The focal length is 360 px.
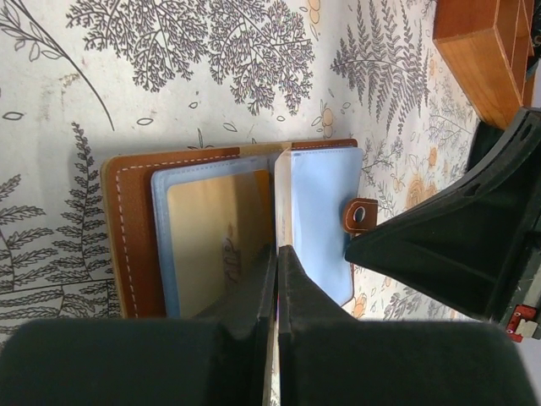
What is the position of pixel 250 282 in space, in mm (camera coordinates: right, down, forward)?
(-5, 22, 102)

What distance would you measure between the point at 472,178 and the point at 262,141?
4.28 inches

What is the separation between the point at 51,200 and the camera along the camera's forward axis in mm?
105

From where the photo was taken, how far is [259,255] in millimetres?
130

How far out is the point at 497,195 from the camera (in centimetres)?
16.2

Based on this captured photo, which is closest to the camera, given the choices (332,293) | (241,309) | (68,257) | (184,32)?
(241,309)

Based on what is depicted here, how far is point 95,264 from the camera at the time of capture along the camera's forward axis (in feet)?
0.38

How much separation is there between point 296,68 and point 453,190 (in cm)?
10.2

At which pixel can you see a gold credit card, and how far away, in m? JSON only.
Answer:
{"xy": [210, 236], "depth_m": 0.129}

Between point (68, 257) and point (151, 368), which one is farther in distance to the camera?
point (68, 257)

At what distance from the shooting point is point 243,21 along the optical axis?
6.03 inches

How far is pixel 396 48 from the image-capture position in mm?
264

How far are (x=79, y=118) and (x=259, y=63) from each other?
8.2cm

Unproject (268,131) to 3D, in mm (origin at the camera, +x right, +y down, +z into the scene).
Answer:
(-1, -33, 170)

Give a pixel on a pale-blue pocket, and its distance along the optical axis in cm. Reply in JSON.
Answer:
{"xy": [321, 211], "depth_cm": 19.4}

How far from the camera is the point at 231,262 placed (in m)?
0.14

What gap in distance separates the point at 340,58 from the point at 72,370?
8.29 inches

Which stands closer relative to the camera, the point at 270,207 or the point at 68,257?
the point at 68,257

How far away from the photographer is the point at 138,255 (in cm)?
10.5
